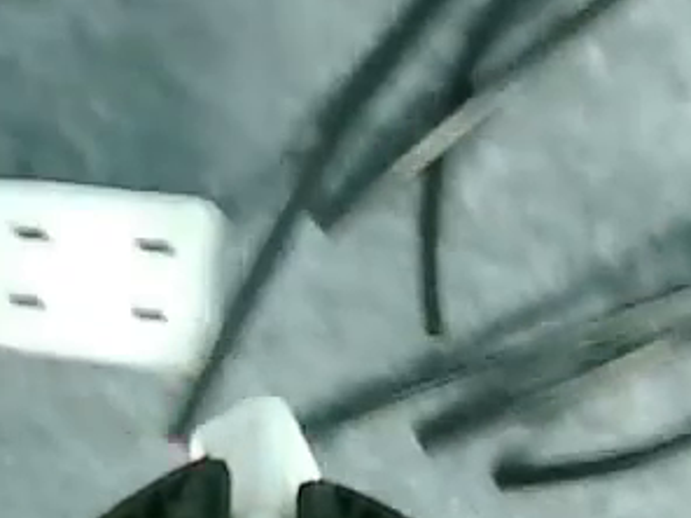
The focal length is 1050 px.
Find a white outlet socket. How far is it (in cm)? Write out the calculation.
Position in the image: (61, 267)
Edges: (49, 358), (71, 182)
Apparent size = sqrt((71 - 49)^2 + (358 - 182)^2) = 177 px
True size ≈ 3.3 cm
Distance = focal length * true size / apparent size = 1050 * 3.3 / 177 = 19.6 cm
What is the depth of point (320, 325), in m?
0.206
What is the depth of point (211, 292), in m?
0.204
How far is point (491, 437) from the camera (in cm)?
20.9
